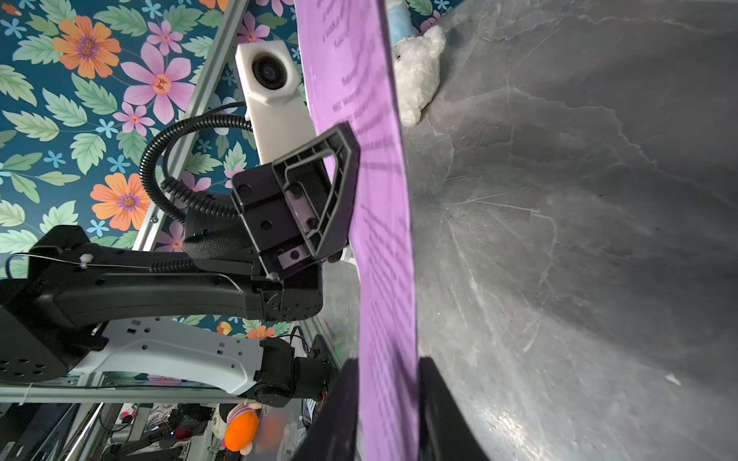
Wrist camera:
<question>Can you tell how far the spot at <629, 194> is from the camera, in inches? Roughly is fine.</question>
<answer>~8 inches.</answer>
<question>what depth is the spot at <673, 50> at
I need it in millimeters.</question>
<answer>~210 millimeters.</answer>
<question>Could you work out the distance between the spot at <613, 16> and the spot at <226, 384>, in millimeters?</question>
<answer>~632 millimeters.</answer>
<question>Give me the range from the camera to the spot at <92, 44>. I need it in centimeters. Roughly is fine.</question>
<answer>~50 centimeters.</answer>
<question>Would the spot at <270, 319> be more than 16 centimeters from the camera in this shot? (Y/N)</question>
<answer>Y.</answer>
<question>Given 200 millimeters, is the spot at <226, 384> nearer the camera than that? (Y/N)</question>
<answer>N.</answer>
